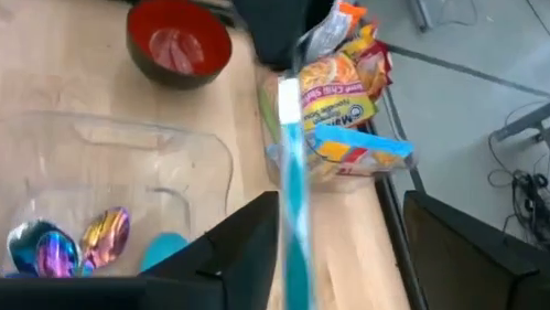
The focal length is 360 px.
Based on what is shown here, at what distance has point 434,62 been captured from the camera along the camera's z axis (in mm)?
2481

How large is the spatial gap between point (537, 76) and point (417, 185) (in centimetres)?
251.7

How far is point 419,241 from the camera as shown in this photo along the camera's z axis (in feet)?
0.297

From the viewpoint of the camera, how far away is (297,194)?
0.297 feet

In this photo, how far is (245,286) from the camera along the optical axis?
70 millimetres

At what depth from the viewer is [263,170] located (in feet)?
1.465

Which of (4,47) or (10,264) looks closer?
(10,264)

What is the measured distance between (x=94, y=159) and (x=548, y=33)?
5256 mm

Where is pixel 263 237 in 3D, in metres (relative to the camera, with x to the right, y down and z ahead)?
(-0.002, 0.019, 0.082)

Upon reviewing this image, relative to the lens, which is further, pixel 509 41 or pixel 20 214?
pixel 509 41

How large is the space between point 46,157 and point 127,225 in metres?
0.101

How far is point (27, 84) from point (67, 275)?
0.196 m

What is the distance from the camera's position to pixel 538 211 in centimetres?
216.5

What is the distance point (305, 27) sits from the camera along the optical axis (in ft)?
0.360

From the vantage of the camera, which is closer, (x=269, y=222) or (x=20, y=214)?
(x=269, y=222)

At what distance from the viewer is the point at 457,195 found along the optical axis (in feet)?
6.244

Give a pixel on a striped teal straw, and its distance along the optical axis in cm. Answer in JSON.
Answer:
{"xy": [294, 181], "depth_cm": 9.2}

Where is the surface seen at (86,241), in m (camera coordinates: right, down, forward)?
(-0.161, 0.074, 0.323)
